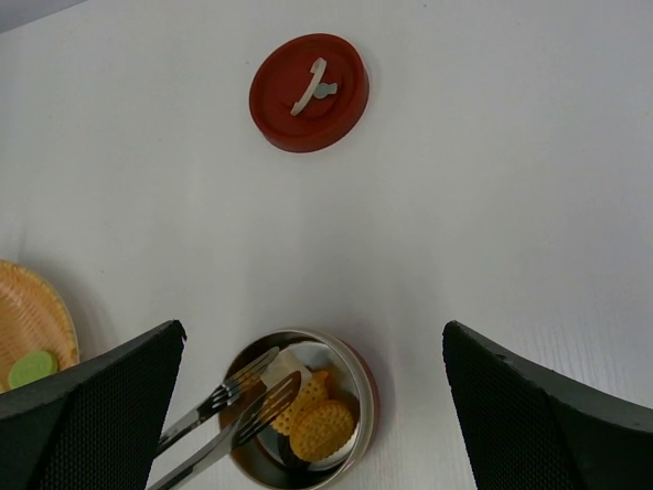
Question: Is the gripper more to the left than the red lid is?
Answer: No

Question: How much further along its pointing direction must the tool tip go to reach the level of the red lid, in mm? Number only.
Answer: 322

